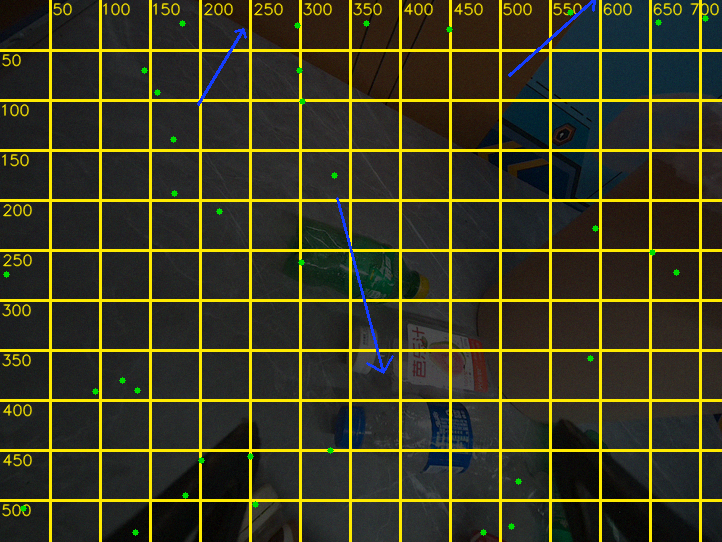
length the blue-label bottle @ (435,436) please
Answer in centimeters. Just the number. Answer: 15.0
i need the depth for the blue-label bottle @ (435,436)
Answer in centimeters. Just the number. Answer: 25.1
